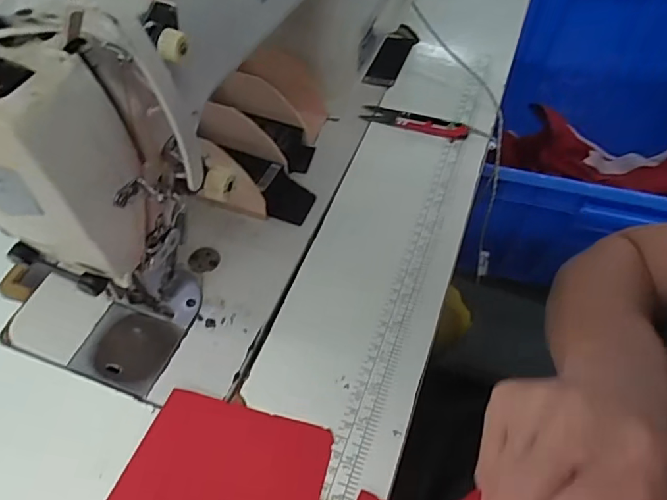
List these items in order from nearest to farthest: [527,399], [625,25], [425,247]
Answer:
1. [527,399]
2. [425,247]
3. [625,25]

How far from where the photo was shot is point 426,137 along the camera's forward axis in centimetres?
50.1

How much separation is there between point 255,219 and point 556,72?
2.574 ft

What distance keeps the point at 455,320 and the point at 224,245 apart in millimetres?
317

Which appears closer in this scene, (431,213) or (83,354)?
(83,354)

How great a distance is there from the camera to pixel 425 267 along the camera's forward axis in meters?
0.414

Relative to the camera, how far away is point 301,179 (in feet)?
1.534

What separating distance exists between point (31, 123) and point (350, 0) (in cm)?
34.7

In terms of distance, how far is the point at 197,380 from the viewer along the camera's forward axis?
0.359 meters

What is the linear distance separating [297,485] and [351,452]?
0.126 feet

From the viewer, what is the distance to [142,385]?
1.170 feet

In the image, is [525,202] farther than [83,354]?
Yes

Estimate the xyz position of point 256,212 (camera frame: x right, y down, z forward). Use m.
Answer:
(-0.064, -0.032, 0.439)

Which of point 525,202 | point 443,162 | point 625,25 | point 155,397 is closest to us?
point 155,397

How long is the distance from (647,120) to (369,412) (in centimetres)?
95.6

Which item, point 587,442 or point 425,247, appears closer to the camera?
point 587,442

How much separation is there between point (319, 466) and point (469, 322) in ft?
1.136

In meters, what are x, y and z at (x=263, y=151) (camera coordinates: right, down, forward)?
(-0.060, -0.084, 0.451)

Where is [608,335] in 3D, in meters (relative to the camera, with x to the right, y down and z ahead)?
(0.145, 0.045, 0.277)

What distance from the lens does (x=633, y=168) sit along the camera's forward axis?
71.3cm

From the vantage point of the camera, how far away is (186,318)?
0.388 m

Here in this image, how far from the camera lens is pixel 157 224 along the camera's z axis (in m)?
0.312

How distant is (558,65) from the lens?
970mm
